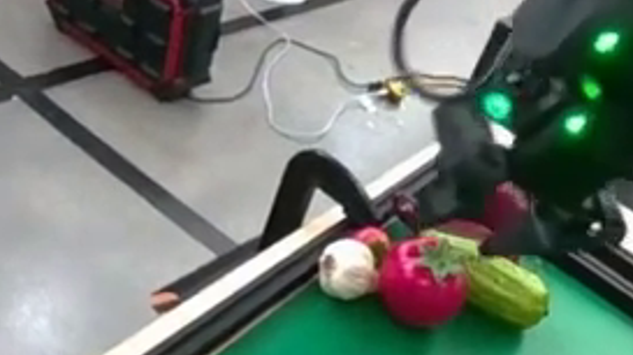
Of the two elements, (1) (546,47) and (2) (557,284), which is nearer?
(1) (546,47)

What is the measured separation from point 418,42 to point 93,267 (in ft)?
5.862

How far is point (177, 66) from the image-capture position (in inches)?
86.37

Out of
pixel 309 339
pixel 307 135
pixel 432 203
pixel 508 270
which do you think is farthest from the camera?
pixel 307 135

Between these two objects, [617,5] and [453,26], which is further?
[453,26]

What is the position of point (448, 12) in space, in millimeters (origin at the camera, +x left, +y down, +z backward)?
(-596, -725, -3414)

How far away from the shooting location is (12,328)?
1542 millimetres

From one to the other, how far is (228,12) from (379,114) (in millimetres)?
699

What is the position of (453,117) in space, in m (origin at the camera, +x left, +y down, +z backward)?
(-0.084, -0.036, -0.459)

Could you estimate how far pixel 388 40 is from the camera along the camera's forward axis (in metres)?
3.080

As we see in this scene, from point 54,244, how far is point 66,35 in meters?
0.915

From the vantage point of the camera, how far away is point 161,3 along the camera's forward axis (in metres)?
2.108

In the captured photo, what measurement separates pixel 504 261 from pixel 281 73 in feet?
6.801

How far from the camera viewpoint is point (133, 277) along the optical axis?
5.680ft

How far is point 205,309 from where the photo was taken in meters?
0.527

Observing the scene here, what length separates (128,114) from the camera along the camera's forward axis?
221.0cm

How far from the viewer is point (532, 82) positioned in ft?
1.543

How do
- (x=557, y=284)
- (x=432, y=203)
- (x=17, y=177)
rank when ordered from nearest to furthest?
(x=432, y=203)
(x=557, y=284)
(x=17, y=177)

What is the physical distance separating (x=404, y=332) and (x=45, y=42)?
6.761 ft

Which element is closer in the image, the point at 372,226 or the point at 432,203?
the point at 432,203

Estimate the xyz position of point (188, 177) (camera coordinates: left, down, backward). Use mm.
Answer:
(335, 5, -2063)

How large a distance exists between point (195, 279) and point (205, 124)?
2.126 feet

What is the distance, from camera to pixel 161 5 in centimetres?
211.3
